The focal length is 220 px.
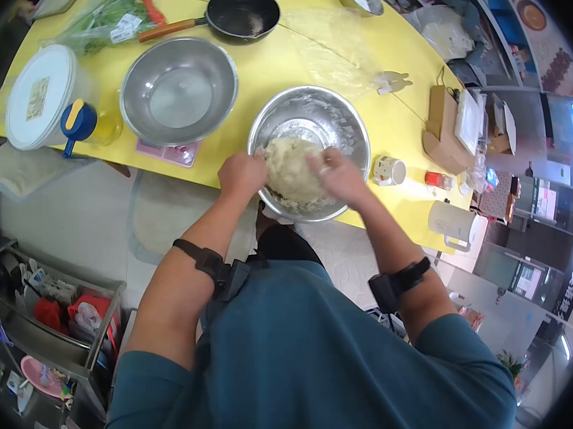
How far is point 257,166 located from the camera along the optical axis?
402 mm

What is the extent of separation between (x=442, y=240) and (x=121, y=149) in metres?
1.41

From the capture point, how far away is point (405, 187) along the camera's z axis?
78.9 cm

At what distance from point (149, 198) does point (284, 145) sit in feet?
1.31

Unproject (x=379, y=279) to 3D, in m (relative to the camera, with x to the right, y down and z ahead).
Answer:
(0.150, 0.105, 0.321)

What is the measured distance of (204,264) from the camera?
0.28 m

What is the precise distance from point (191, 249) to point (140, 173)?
0.47 meters

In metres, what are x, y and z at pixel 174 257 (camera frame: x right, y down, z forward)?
(-0.153, 0.060, 0.272)

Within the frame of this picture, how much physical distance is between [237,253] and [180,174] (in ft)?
0.78

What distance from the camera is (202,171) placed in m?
0.48

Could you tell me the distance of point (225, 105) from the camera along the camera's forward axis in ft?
1.25

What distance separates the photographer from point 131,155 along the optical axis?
0.41 metres

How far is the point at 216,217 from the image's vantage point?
33.7 centimetres

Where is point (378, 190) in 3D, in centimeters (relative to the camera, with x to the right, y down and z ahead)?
(34.4, -8.9, 76.8)

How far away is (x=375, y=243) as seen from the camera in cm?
36.0

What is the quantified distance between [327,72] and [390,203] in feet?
1.73

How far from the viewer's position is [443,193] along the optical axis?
2.965 ft
